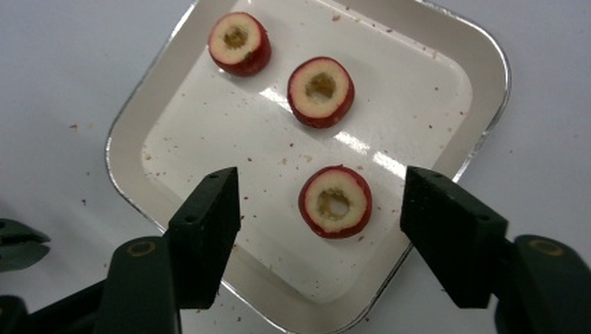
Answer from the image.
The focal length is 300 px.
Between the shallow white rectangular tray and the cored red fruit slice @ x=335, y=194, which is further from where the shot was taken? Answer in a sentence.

The shallow white rectangular tray is farther.

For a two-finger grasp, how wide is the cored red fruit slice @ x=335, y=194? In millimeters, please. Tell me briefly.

Probably around 29mm.

